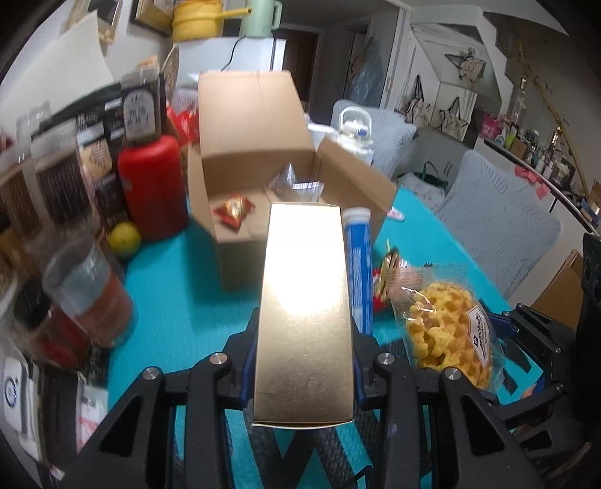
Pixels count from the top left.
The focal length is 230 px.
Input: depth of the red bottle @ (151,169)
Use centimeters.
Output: Around 24.8 centimeters.
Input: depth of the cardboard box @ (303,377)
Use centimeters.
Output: Around 7.2 centimeters.
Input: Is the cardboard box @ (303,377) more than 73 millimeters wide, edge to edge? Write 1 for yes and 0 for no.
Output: 0
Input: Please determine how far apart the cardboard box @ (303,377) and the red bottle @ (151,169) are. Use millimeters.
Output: Somewhere around 310 millimeters.
